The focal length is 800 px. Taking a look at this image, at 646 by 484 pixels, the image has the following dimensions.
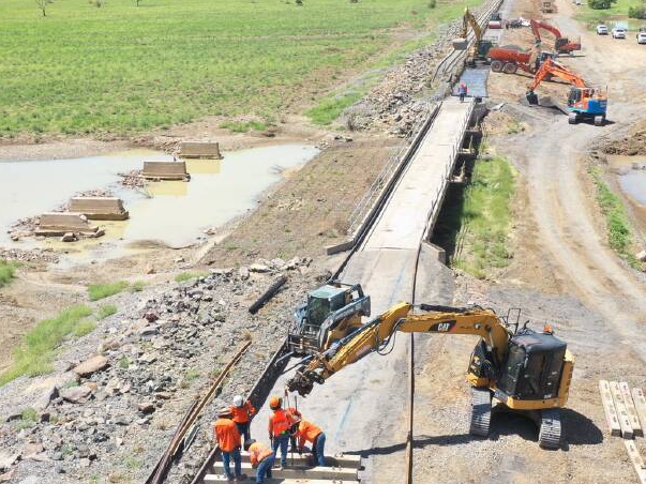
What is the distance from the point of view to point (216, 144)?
42.1m

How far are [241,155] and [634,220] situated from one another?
68.5ft

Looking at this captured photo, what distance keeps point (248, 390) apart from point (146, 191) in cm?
2140

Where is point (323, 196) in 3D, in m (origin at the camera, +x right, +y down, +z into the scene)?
(0.03, -1.96, 34.34)

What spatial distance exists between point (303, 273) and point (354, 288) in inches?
285

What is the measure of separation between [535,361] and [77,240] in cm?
2065

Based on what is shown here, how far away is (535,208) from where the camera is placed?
3194cm

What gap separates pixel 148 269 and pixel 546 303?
520 inches

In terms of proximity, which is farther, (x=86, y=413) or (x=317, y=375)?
(x=86, y=413)

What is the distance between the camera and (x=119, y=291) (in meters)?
25.1

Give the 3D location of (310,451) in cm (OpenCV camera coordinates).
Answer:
(-22, 378, 1444)

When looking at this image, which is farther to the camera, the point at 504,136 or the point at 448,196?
the point at 504,136

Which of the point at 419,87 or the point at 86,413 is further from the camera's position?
the point at 419,87

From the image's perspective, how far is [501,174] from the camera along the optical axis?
3654 cm

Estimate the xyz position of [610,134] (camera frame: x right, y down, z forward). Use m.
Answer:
(16.18, -6.07, 43.89)

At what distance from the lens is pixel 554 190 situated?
1346 inches

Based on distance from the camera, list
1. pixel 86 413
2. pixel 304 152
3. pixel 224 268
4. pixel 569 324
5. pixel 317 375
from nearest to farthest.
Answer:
1. pixel 317 375
2. pixel 86 413
3. pixel 569 324
4. pixel 224 268
5. pixel 304 152

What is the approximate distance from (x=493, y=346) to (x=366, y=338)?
2.99m

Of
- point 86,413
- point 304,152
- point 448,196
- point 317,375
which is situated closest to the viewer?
point 317,375

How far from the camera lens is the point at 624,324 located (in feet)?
71.6

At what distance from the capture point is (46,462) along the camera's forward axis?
49.5 ft

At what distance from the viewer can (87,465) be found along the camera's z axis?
14.9m

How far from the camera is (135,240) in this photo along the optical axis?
101 ft
